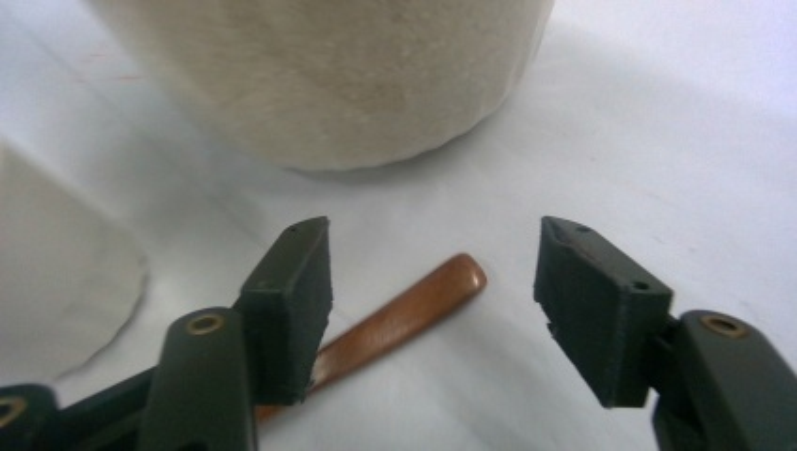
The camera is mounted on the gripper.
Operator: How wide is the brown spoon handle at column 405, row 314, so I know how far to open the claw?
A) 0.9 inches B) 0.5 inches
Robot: B
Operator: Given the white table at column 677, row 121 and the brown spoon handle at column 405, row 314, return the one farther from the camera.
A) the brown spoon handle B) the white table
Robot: B
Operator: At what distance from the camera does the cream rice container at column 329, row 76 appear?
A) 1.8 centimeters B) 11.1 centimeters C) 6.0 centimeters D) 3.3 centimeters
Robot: B
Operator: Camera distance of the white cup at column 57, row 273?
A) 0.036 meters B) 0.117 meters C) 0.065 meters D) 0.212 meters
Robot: B
